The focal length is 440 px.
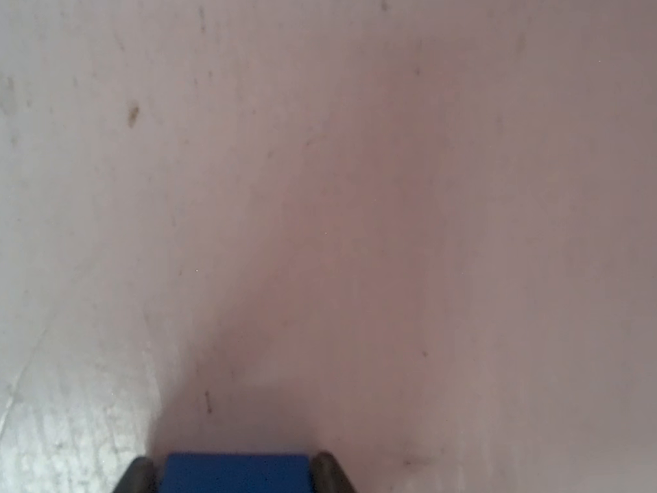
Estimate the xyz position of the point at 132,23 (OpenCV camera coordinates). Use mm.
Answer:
(-37, -40, 76)

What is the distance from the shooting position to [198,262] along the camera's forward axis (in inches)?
3.47

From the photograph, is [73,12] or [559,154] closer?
[73,12]

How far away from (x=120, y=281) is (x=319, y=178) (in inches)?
1.82

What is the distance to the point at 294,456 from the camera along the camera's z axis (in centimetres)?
9.9

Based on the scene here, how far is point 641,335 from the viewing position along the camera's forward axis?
0.354 feet

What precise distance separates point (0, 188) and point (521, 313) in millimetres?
111

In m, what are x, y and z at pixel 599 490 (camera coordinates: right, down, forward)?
(0.058, 0.051, 0.115)

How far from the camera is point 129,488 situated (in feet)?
0.253

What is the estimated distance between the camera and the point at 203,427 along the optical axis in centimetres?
9.7

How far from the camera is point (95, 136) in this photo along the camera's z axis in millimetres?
78

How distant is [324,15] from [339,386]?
7.2 cm

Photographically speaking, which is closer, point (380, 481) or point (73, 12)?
point (73, 12)

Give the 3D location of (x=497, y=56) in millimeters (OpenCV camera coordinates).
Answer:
(31, -34, 91)

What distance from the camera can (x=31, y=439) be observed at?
88 mm

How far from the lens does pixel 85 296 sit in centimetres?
8.4

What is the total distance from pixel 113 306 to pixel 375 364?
0.058 meters

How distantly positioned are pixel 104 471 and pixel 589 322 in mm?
111

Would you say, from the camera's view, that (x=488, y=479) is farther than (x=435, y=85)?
Yes

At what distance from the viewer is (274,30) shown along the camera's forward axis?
0.082 metres

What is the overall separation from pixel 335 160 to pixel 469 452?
69 mm
